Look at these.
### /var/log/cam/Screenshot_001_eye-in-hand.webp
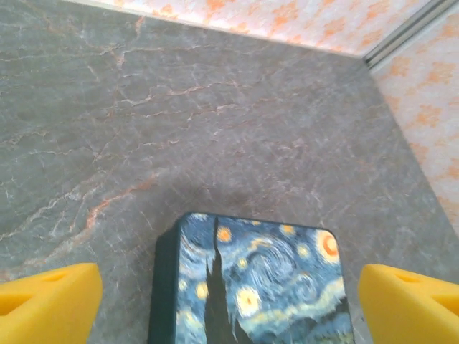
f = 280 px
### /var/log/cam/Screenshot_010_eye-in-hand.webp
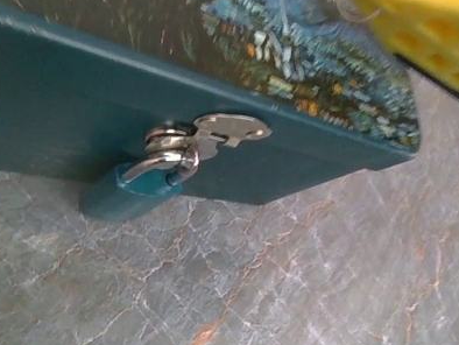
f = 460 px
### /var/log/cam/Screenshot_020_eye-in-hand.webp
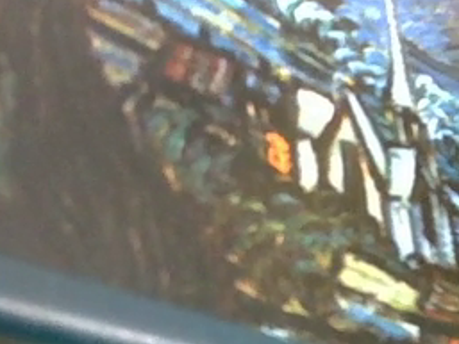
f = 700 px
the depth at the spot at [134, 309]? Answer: 5.2 centimetres
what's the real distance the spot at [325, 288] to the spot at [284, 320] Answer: 0.7 centimetres
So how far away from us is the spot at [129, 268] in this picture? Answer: 5.3 centimetres
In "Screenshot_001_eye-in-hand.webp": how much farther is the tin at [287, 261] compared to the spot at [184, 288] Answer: 5.2 centimetres
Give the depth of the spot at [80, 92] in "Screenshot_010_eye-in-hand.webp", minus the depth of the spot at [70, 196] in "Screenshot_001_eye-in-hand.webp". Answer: -16.4 centimetres
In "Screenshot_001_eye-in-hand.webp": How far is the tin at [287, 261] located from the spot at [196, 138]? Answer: 18.3 centimetres
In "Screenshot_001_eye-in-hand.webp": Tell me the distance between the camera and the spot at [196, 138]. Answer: 35.4 centimetres
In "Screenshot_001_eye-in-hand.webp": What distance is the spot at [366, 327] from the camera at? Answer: 36.3 centimetres
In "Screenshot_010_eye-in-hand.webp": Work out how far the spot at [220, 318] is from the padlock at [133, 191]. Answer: 7.0 centimetres
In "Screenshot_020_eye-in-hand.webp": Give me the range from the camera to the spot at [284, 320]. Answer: 6.1 centimetres
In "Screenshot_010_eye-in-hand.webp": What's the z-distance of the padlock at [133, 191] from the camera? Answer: 13.5 centimetres
